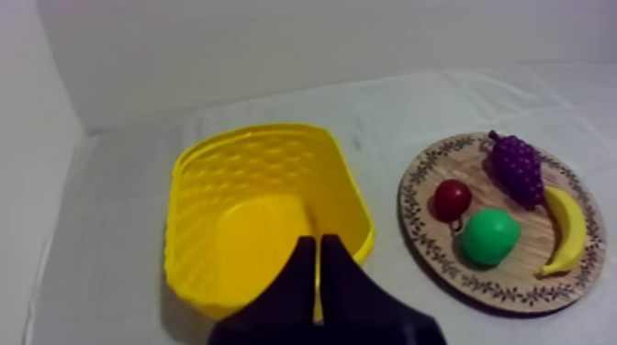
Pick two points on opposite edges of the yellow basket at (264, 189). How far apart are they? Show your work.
Real size ~ 19.8 cm
Edges: (166, 248), (350, 175)
Size in pixels = sqrt((350 - 166)**2 + (248 - 175)**2) = 198 px
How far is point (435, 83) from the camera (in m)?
0.703
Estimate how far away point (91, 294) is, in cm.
38.6
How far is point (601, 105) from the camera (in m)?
0.634
